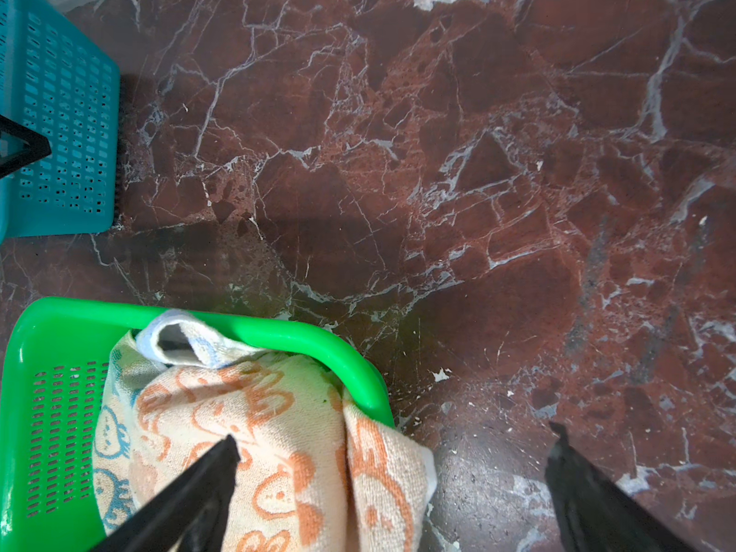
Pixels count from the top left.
**Question:** Identify which of the blue basket seen at x=30, y=68 and the green basket seen at x=67, y=333 is closer to the gripper's fingertips.
**Answer:** The green basket

**Question:** To reach the blue basket seen at x=30, y=68, which is stationary, would the peach-orange bunny towel seen at x=335, y=481 move closer to the camera or farther from the camera?
**Answer:** Farther

**Question:** To reach the peach-orange bunny towel seen at x=335, y=481, which way would the green basket seen at x=67, y=333 need to slide across the image, right or left?
**Answer:** Right

**Question:** To put the blue basket seen at x=30, y=68 at the peach-orange bunny towel seen at x=335, y=481, which way in the frame must it move? Answer with up or down.
**Answer:** Down

